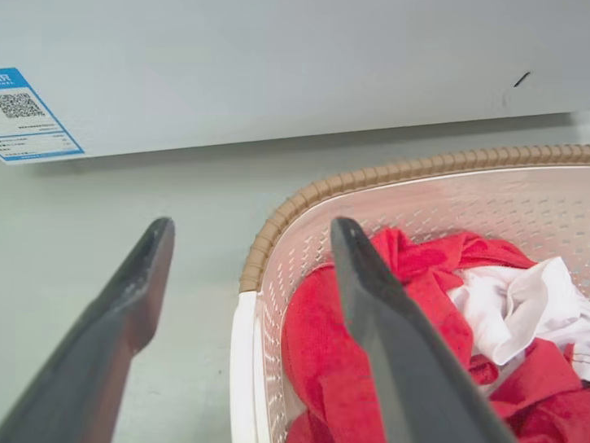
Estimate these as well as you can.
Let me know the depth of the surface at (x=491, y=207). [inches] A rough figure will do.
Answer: Maybe 10 inches.
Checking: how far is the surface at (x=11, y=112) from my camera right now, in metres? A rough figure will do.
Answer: Looks like 0.22 metres.
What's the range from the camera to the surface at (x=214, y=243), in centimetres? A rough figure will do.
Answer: That's 33 centimetres.
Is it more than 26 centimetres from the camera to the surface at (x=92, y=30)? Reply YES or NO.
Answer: NO
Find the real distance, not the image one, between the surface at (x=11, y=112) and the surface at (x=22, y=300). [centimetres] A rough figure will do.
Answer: About 16 centimetres apart.
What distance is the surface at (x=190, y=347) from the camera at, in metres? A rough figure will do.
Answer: It's roughly 0.30 metres from the lens.
